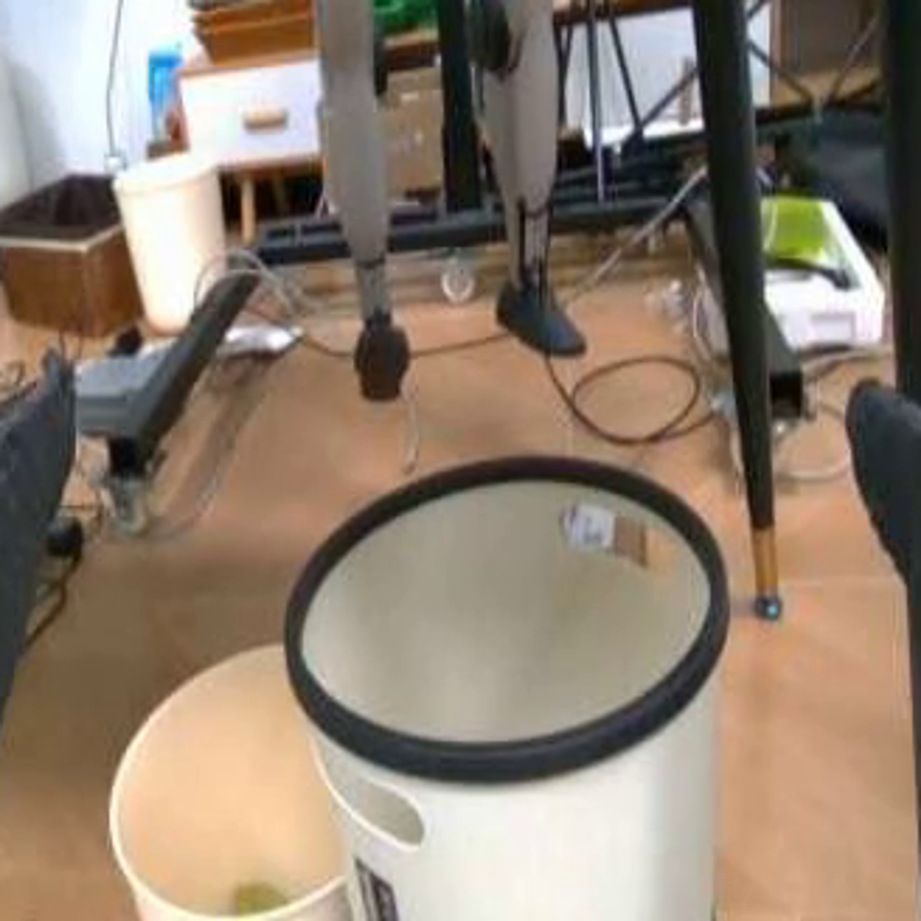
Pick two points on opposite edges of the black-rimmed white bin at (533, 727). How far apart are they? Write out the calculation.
Physical span: about 18.6 cm
Endpoints: (310, 727), (717, 727)
Span in pixels = 717 - 310 = 407 px
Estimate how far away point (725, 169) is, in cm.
89.9
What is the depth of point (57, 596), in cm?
134.7
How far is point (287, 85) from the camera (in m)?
2.295
